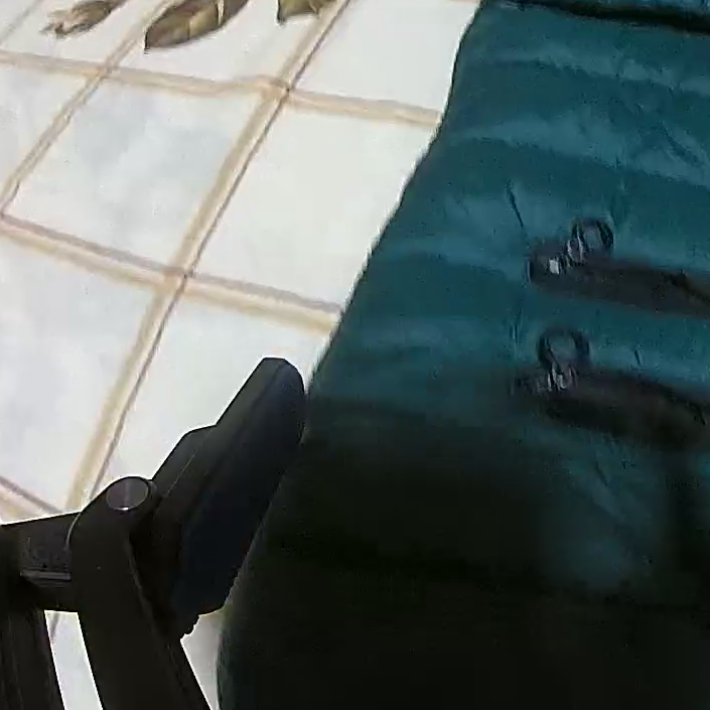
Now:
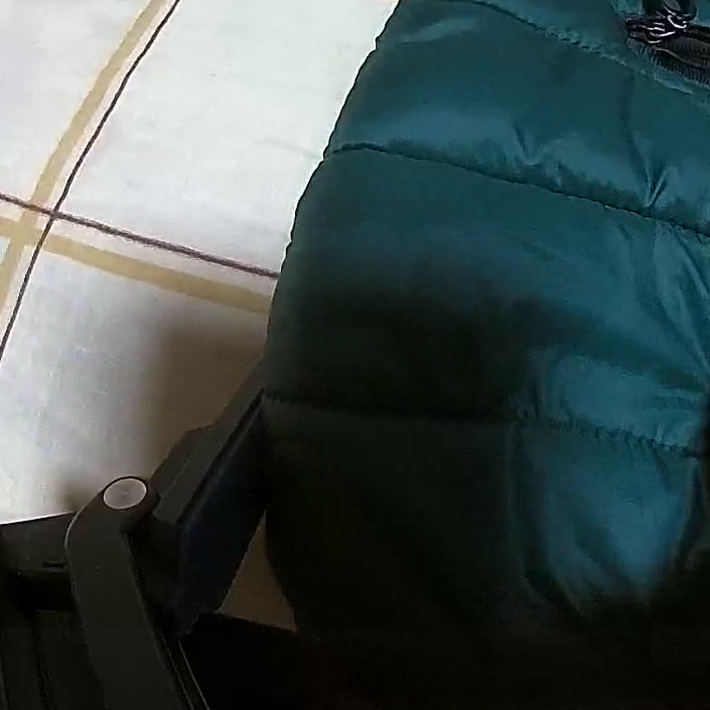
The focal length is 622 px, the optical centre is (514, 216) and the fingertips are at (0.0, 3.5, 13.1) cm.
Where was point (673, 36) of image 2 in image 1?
[559, 390]
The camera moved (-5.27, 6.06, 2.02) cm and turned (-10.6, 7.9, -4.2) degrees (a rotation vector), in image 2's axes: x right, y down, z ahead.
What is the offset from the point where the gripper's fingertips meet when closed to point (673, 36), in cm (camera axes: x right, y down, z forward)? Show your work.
Same point in image 1: (559, 390)
Lens distortion: small
Corrected for the turn = (559, 390) rotated by (10.6, -7.9, 4.2) degrees = (465, 270)
Parallax in y = 270 - 36 = 234 px
Pixels from centre = 270 - 216 = 54 px
Depth = (focal length * move down - pixels from centre * move ahead) / parallax = (622 * 6.06 - 54 * 2.02) / 234 = (3769.32 - 109.08) / 234 = 3660.24 / 234 = 15.6 cm
Right of the camera ≈ 4.2 cm
Down from the camera ≈ -4.8 cm
Offset = (right, down, depth) - fingertips = (4.2, -4.8, 15.6) - (0.0, 3.5, 13.1) = (4.2, -8.3, 2.5) cm
Would closing now pinch that exact spot? no
